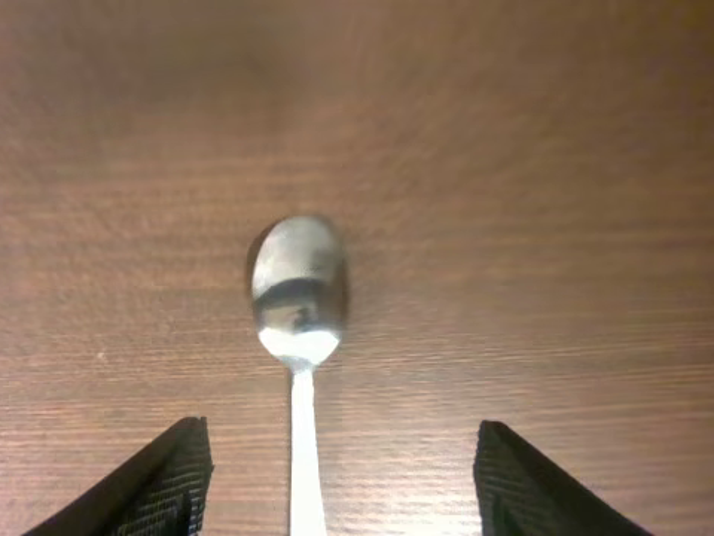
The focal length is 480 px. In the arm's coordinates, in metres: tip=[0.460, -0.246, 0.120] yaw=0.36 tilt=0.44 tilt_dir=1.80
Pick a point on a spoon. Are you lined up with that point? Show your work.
Spoon: pixel (298, 288)
Spot straight below the gripper: (323, 350)
Error right in the image ≈ -0.010 m
Error up in the image ≈ 0.026 m
Image right, in the arm's axes = (cos(yaw), sin(yaw)) = (cos(0.36), sin(0.36)) = (0.936, 0.352)
Image up, in the arm's axes = (-sin(yaw), cos(yaw)) = (-0.352, 0.936)
Move = error right × image right + error up × image up = -0.010 × (0.936, 0.352) + 0.026 × (-0.352, 0.936) = (-0.019, 0.021) m
Goal = tip + move = (0.460, -0.246) + (-0.019, 0.021) = (0.441, -0.225) m
Distance to move = √((-0.019)² + 0.021²) = 0.028 m
Lined up (within 0.02 m)? 0.028 ≥ 0.02, so no
